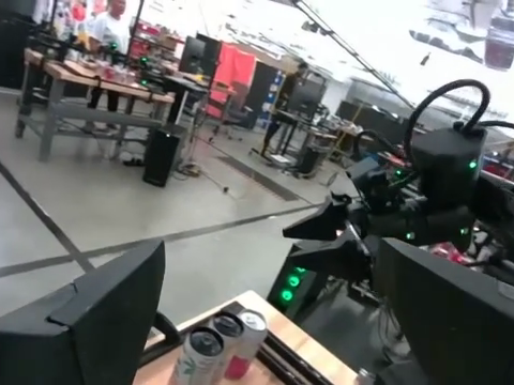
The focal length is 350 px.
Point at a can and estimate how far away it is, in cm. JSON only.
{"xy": [196, 365], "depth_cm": 48.4}
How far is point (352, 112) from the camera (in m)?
5.38
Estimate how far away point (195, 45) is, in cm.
444.0
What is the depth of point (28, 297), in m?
1.70
